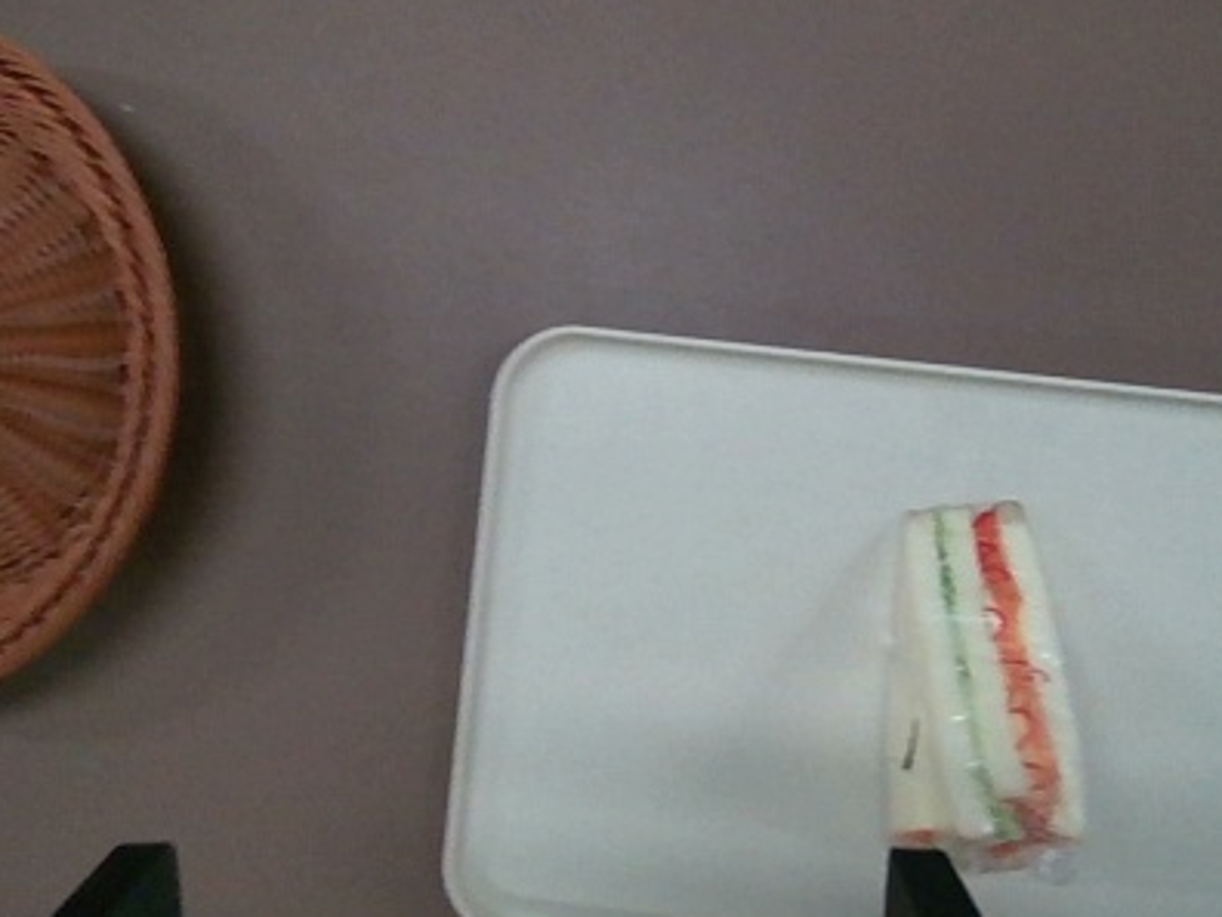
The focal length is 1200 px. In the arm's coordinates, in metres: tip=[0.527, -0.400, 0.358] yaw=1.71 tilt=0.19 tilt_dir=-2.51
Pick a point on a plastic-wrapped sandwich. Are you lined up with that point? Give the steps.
Plastic-wrapped sandwich: pixel (982, 727)
Spot straight below the gripper: (673, 601)
Gap right in the picture ≈ 0.121 m
Gap up in the picture ≈ -0.045 m
Picture right, in the arm's axes = (cos(yaw), sin(yaw)) = (cos(1.71), sin(1.71)) = (-0.139, 0.990)
Picture up, in the arm's axes = (-sin(yaw), cos(yaw)) = (-0.990, -0.139)
Move = gap right * picture right + gap up * picture up = 0.121 * (-0.139, 0.990) + (-0.045) * (-0.990, -0.139) = (0.028, 0.126) m
New position = tip + move = (0.527, -0.400) + (0.028, 0.126) = (0.555, -0.274) m
Length of the move = sqrt(0.028^2 + 0.126^2) = 0.129 m
Lined up (within 0.02 m)? 0.129 >= 0.02, so no
